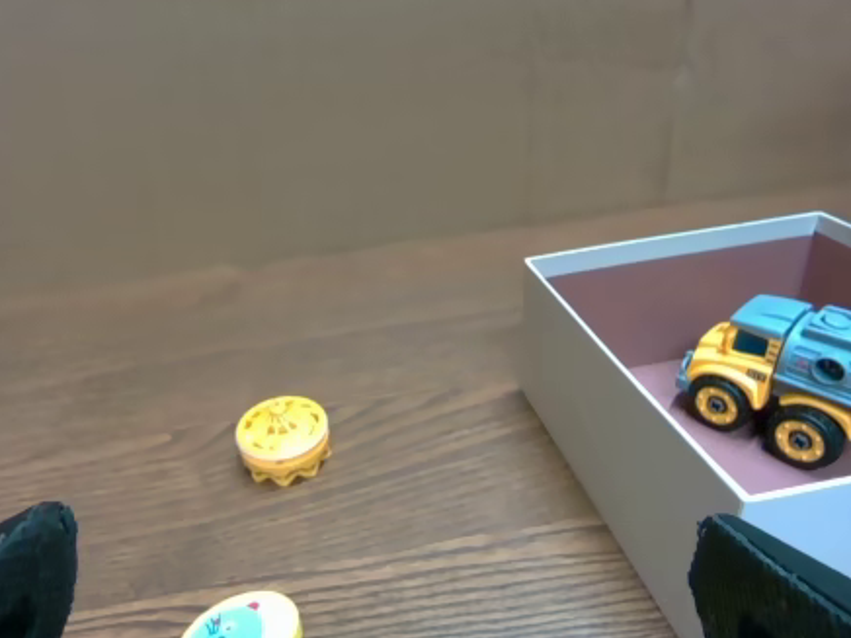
side offset the yellow round toy located at (283, 428) (centimetres) ... 5.7 left
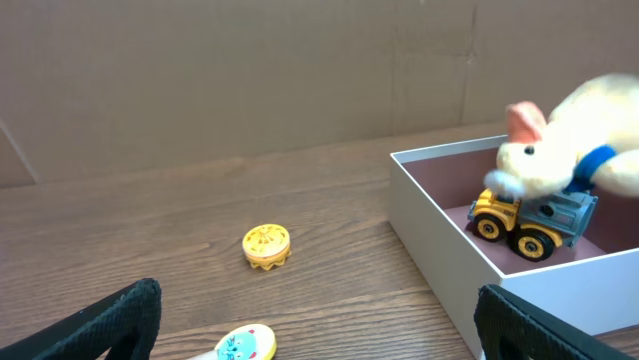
side offset the yellow round toy located at (267, 240) (centimetres) ... 5.7 left
